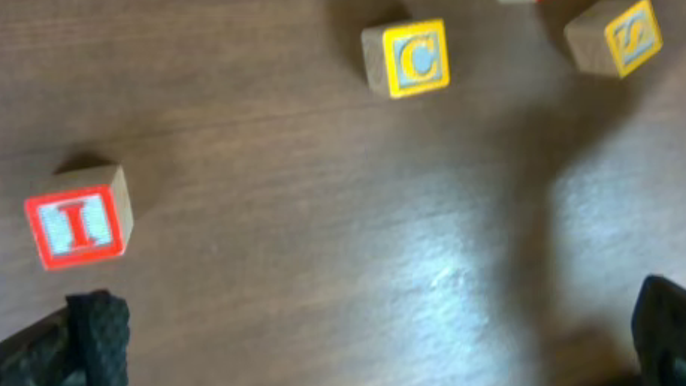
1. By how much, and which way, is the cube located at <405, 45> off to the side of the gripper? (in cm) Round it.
Right by 2 cm
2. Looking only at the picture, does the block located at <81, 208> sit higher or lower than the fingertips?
Higher
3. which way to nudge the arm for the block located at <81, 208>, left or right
Left
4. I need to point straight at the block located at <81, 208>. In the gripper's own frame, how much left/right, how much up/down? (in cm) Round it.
Left by 11 cm, down by 3 cm
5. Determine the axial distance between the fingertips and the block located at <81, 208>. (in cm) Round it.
9 cm
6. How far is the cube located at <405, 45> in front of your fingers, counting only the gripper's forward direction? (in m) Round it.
0.14 m
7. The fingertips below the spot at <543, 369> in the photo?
No
